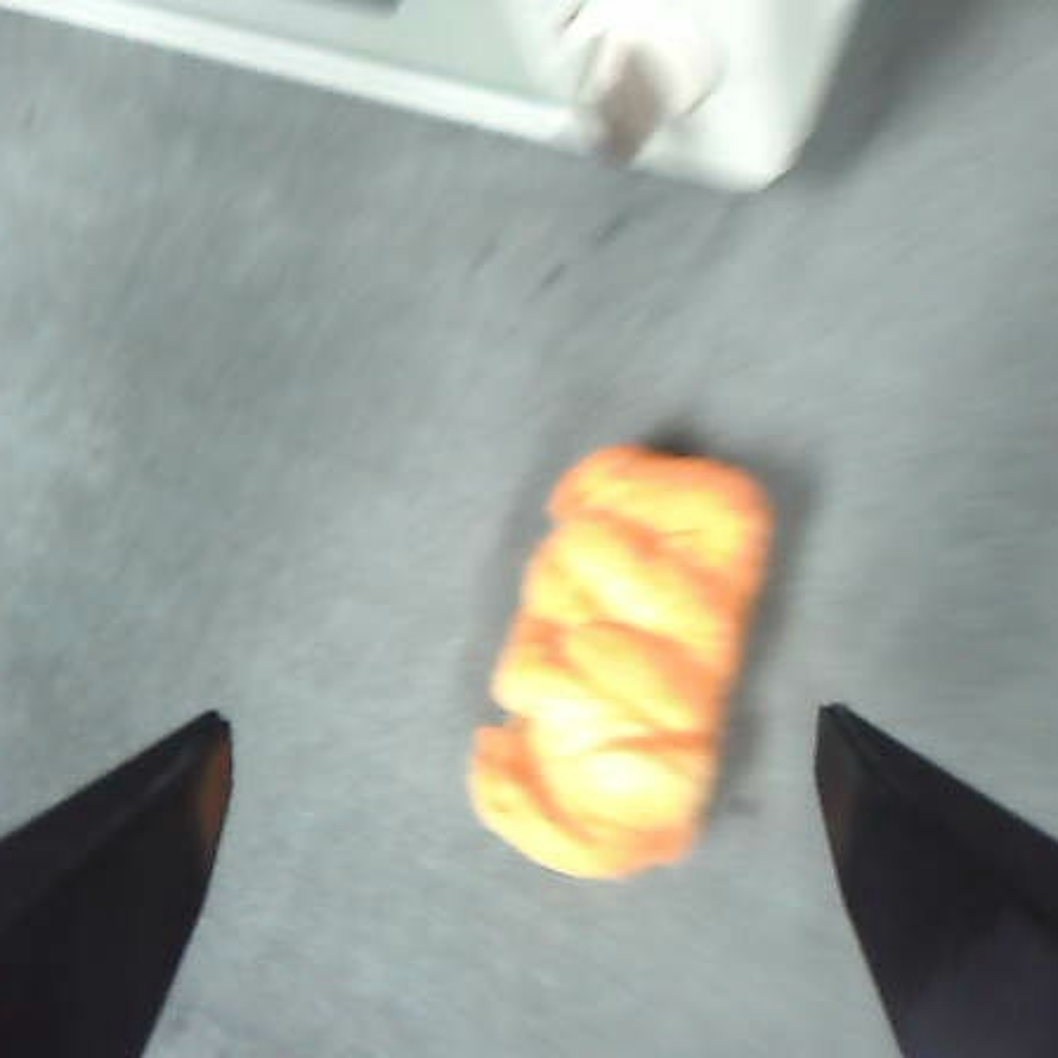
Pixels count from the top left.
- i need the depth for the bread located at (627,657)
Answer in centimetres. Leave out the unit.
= 26.2
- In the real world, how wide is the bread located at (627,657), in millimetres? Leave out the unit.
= 58
